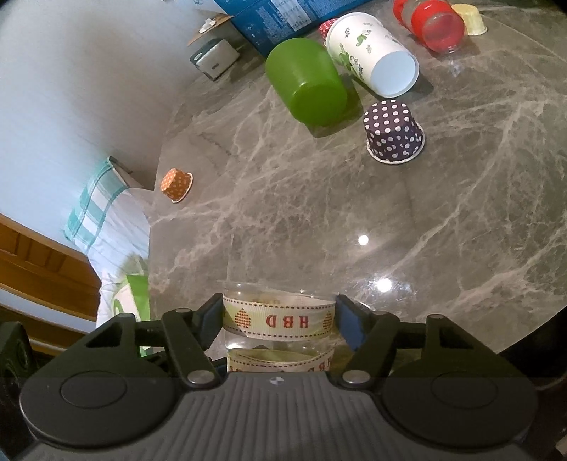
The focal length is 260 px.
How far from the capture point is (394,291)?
15.2 centimetres

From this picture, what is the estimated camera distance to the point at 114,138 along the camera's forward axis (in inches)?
26.28

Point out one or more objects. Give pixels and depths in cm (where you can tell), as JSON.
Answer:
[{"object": "orange dotted cup", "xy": [176, 184], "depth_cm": 33.8}, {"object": "upside-down purple dotted cup", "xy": [393, 132], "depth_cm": 16.1}, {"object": "green cup", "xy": [308, 81], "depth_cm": 20.1}, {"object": "white printed paper cup", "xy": [371, 60], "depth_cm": 17.2}, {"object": "red-lidded jar", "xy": [436, 21]}]

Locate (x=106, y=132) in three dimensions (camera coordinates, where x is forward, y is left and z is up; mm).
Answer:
(644, 542, 324)

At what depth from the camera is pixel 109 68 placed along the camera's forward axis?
19.41 inches

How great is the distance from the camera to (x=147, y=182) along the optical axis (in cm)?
83.5

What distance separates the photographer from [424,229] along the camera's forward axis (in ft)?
0.504

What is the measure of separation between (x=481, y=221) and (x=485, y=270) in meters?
0.031

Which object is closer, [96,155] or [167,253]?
[167,253]

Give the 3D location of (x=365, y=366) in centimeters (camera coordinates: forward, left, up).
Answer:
(6.0, -2.2, -3.4)

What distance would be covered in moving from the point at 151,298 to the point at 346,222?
0.262m

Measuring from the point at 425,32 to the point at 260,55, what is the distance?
1.130ft

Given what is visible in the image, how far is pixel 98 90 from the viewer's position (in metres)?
0.530

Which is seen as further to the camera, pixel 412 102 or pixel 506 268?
pixel 412 102

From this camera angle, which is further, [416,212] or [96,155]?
[96,155]

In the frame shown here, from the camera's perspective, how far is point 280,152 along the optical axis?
0.869 ft

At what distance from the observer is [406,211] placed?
16.6 centimetres

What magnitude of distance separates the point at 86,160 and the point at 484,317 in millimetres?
1007
